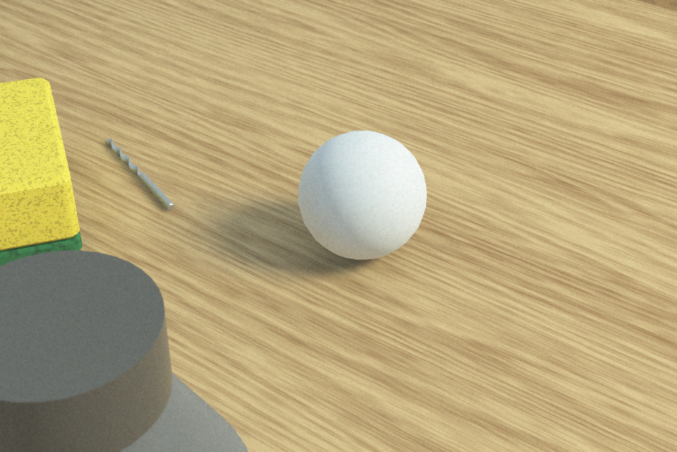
1. Depth-wise, which is further back, pixel (348, 37) or the ball @ (362, 195)?
pixel (348, 37)
2. How far away from the viewer does pixel (140, 359) sit, in millimetres? A rough figure will do.
133
3. I need to know which of pixel (388, 109) and pixel (86, 351) is farther from the camera.
pixel (388, 109)
4. What's the range from the camera to pixel (377, 214), in millimetres? A rough figure will do.
323
5. If you measured straight from pixel (140, 359) to the ball @ (362, 195) with a ruler, what would you get, in millimetres? A rough figure will do.
193
6. Along the viewing direction, how far away is pixel (549, 74), in millimetres? A rough figure will do.
455
7. how about pixel (181, 307), is it farther than 600 mm from the camera
Answer yes or no.
No.
